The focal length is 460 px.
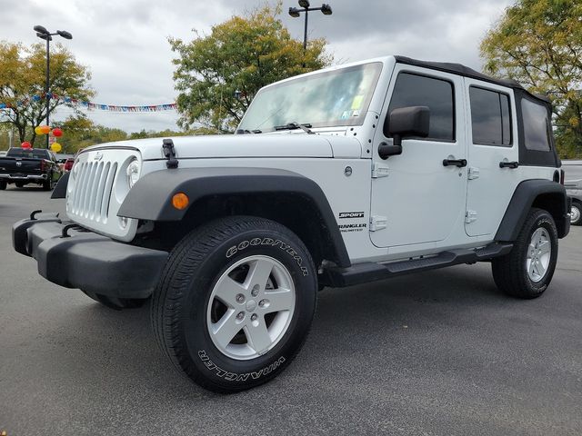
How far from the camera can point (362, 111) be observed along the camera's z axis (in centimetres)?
293

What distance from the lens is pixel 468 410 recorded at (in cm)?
226

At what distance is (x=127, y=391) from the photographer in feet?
7.73

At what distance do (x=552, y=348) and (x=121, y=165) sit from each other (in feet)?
9.81

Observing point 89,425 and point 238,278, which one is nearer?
point 89,425

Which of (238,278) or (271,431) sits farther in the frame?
(238,278)

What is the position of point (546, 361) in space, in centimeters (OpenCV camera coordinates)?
(161, 91, 289)

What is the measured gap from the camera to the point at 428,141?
325 cm

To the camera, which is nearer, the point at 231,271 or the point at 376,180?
the point at 231,271

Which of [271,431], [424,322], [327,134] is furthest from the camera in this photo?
[424,322]

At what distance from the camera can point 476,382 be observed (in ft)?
8.38

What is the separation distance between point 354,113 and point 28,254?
2.29 meters

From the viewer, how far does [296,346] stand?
2523 millimetres

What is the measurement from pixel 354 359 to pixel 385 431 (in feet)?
2.58

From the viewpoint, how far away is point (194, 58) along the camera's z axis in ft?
62.5

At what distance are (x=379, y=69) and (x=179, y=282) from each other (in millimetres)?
1934

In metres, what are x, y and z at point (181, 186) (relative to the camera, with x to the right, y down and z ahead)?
(-0.49, -0.14, 2.03)

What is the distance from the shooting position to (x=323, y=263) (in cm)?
288

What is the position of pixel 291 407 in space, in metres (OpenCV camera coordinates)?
(0.00, 0.93, 2.24)

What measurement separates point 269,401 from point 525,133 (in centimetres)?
343

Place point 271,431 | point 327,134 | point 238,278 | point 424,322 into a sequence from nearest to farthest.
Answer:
point 271,431 < point 238,278 < point 327,134 < point 424,322

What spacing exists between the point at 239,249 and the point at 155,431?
2.90 feet

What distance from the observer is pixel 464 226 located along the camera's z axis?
3.62 metres
